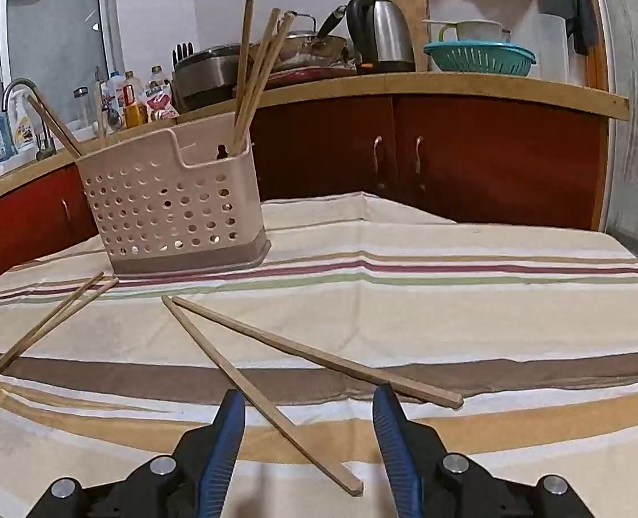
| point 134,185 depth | 29.6 cm |
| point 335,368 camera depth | 19.3 cm |
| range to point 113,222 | 32.2 cm |
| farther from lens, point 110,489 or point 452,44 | Point 452,44 |
